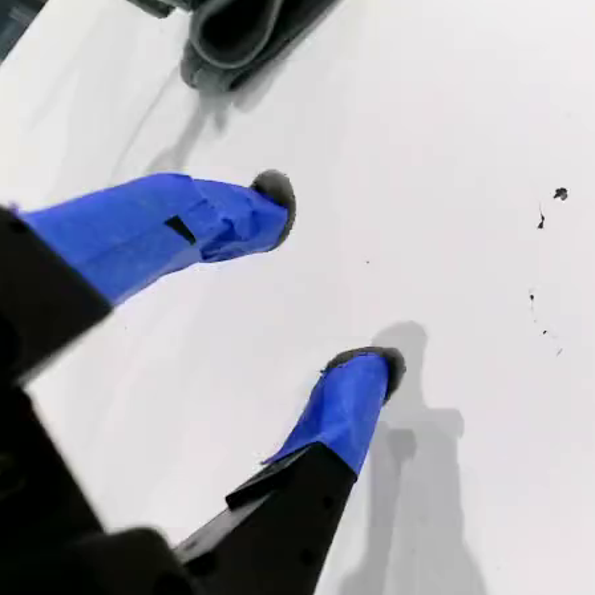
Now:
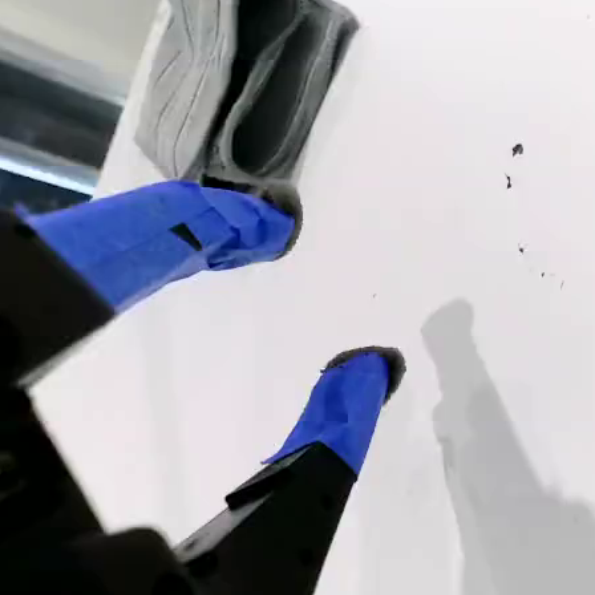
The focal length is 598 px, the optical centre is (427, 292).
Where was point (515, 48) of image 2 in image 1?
[590, 82]
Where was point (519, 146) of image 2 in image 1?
[564, 191]
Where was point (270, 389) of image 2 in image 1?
[231, 306]
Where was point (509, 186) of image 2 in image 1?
[540, 226]
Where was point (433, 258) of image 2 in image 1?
[440, 259]
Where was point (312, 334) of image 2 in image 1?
[291, 272]
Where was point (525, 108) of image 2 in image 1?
[580, 152]
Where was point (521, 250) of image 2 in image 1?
[531, 297]
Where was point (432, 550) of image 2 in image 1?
[361, 531]
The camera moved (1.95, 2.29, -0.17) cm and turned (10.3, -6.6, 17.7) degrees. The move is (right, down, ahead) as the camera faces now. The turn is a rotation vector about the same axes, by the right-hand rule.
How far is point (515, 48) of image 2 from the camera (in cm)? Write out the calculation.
In image 1: (590, 82)
Lens distortion: small
Without the rotation = (590, 82) rotated by (-10.3, 6.6, -17.7) degrees = (600, 142)
Disparity in y = 142 - 48 = 94 px
Pixels from centre = 142 - 292 = -150 px
Depth = (focal length * move down - pixels from centre * move ahead) / disparity = (598 * 2.29 - (-150) * (-0.17)) / 94 = (1369.42 - 25.5) / 94 = 1343.92 / 94 = 14.3 cm
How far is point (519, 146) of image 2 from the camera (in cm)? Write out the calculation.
In image 1: (564, 191)
Lens distortion: small
Without the rotation = (564, 191) rotated by (-10.3, 6.6, -17.7) degrees = (613, 249)
Disparity in y = 249 - 146 = 103 px
Pixels from centre = 249 - 292 = -43 px
Depth = (focal length * move down - pixels from centre * move ahead) / disparity = (598 * 2.29 - (-43) * (-0.17)) / 103 = (1369.42 - 7.31) / 103 = 1362.11 / 103 = 13.2 cm
